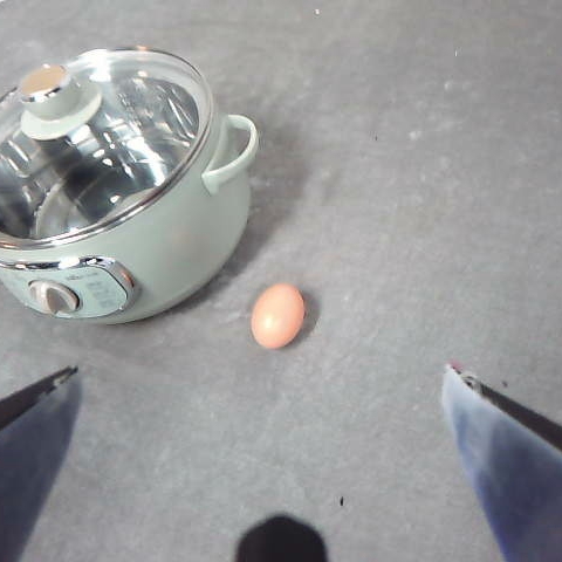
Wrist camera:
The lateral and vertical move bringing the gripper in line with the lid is 0.170 metres to the left and 0.018 metres up.
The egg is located 0.293 metres from the end effector's fingertips.
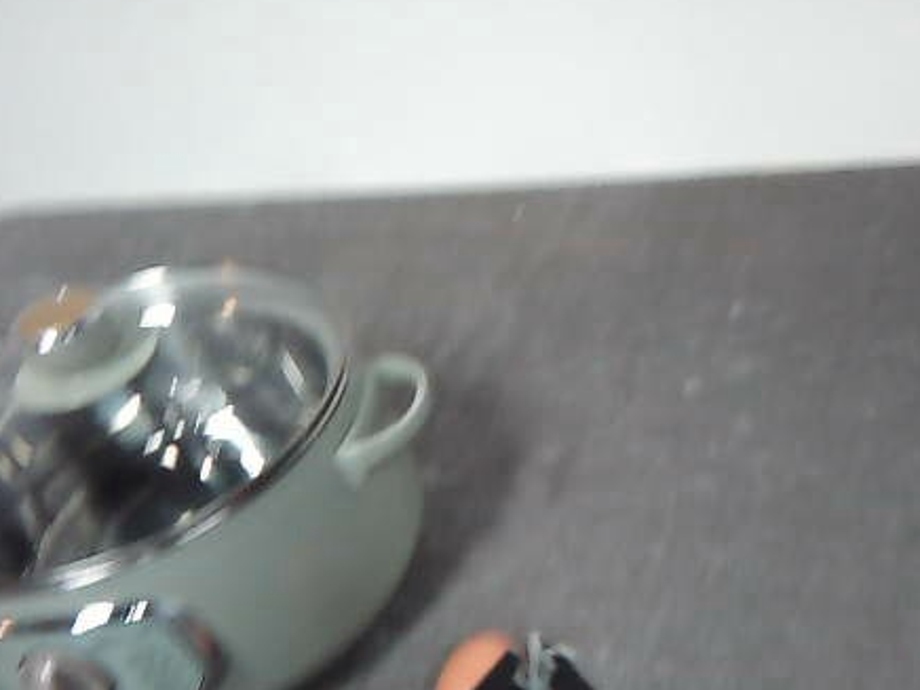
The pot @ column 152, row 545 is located 0.303 metres from the end effector's fingertips.
